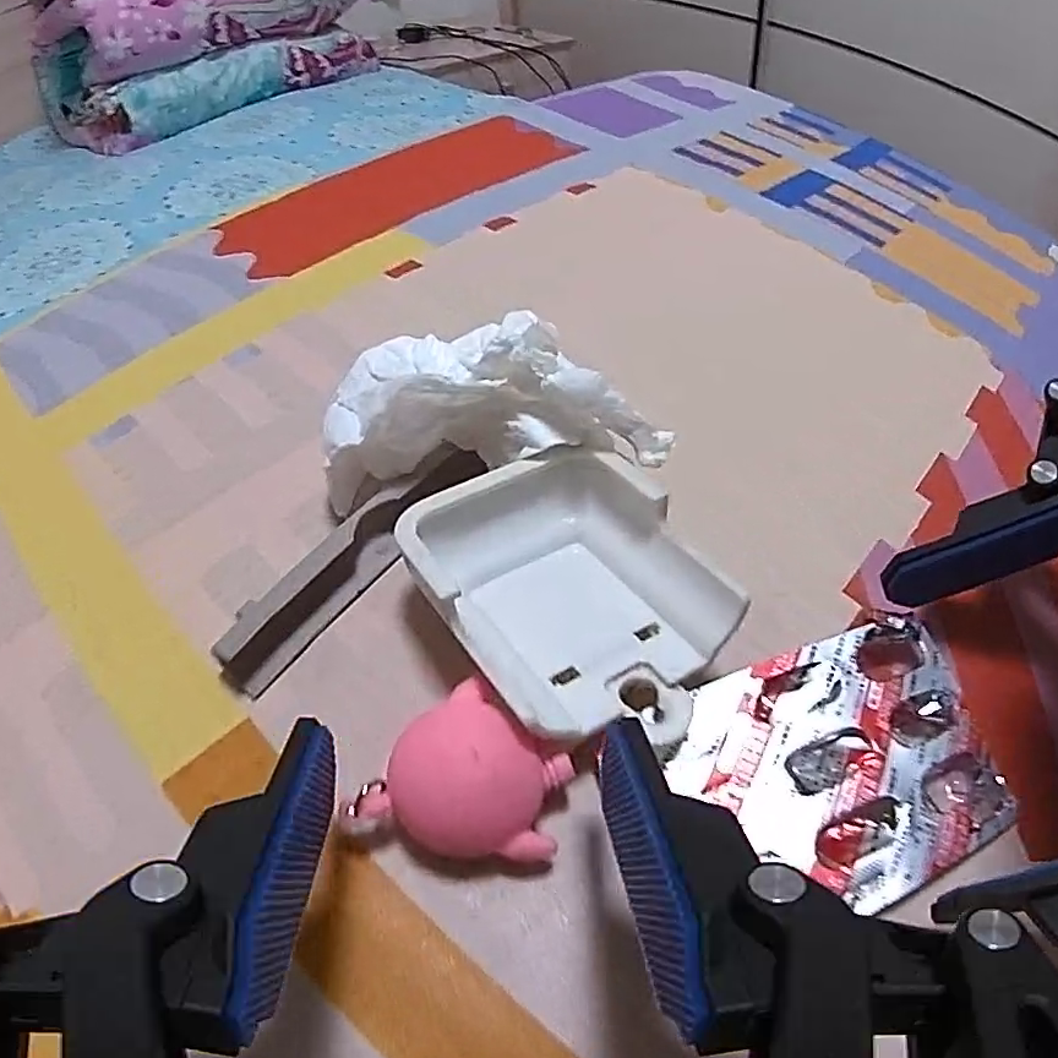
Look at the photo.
> Measured side to side, is the white plastic tray larger than 30 mm? Write 1 for yes and 0 for no.
1
> Which is the far one, the colourful bed cover or the crumpled white tissue?
I'd go with the colourful bed cover.
> What depth does the camera see the grey strip at (millimetres)? A rough figure will do.
Approximately 167 mm.
> What is the direct line distance between the crumpled white tissue near [475, 392] and the pink rubber toy near [469, 802] (millimetres)? A rough figure will do.
Estimated: 89 mm.
> From where the camera stands, is the pink rubber toy or the white plastic tray closer?
The pink rubber toy is nearer the lens.
